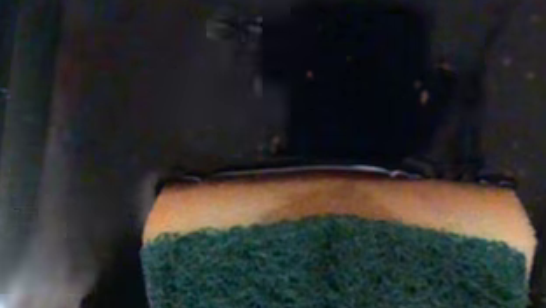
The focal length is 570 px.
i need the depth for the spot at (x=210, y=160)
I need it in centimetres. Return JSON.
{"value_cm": 10.1}

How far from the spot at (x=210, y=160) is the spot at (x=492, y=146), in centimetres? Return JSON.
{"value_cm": 4.8}

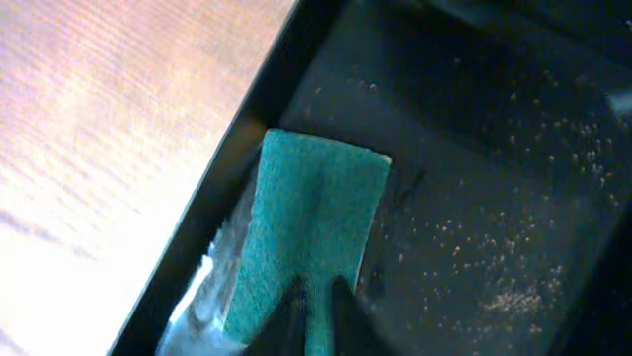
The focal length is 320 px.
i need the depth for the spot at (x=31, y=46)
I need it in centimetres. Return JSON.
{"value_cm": 16.5}

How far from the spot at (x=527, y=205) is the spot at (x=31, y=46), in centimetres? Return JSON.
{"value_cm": 26.5}

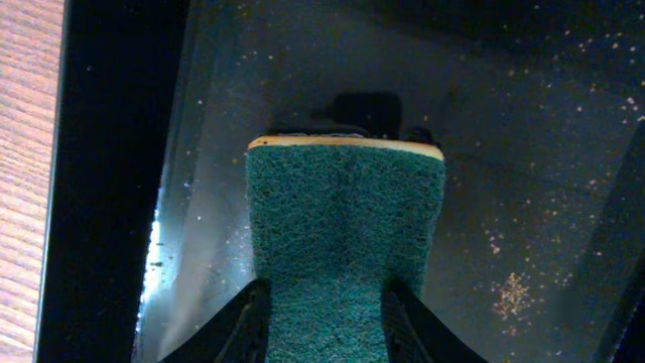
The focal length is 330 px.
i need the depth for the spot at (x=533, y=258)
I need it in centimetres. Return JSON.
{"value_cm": 11.5}

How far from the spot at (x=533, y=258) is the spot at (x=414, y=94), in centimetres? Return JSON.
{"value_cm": 7.2}

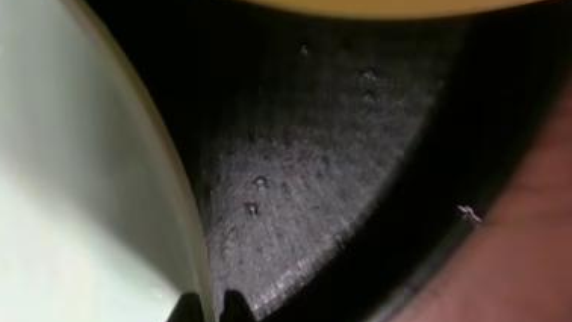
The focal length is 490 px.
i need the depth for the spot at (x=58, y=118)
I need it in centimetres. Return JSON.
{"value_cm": 11.3}

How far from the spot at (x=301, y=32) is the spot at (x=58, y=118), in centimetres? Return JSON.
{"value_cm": 6.3}

